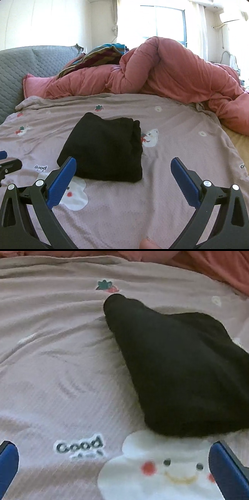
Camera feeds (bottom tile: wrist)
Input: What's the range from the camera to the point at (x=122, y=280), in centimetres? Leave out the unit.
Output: 54.3
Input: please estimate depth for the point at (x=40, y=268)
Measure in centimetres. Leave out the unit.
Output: 51.3
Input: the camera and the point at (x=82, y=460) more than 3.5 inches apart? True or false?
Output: true
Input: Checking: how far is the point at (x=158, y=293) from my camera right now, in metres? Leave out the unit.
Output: 0.533
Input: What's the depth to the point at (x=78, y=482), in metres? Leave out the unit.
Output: 0.183
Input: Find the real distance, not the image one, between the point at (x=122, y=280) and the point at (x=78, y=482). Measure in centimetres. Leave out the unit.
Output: 48.4
